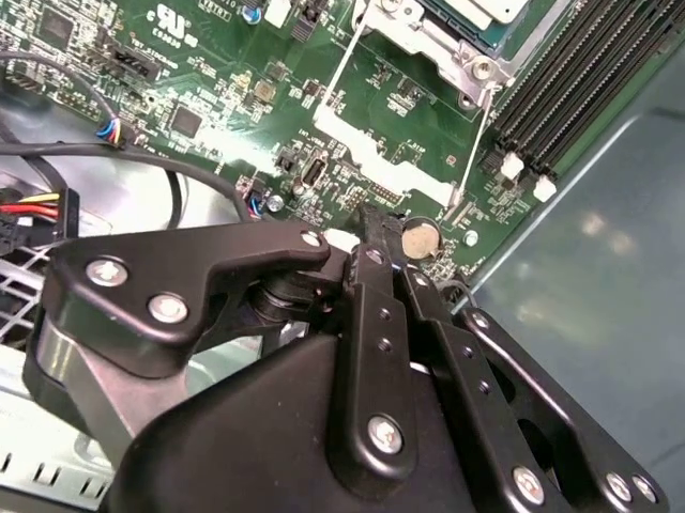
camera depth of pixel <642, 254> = 15.1 centimetres.
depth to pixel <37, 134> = 19.8 centimetres.
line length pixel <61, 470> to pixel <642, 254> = 24.2 centimetres.
